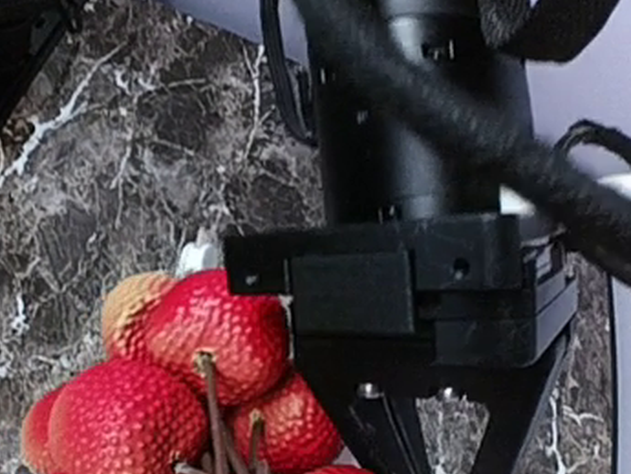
What is the depth value of the spot at (617,315)? I need it in m. Just the number.
=> 0.755
At what distance from the camera does the spot at (181,462) appear? I need it in m. Just the number.
=> 0.133
Looking at this photo, would you say the spot at (85,273) is nearer to the camera than the spot at (299,258)? Reply YES or NO.
=> NO
which is nearer, the spot at (154,268) or the spot at (483,176)
=> spot at (483,176)
What distance is the spot at (346,172) from the camera at? I need it in m. Just the number.
=> 0.145
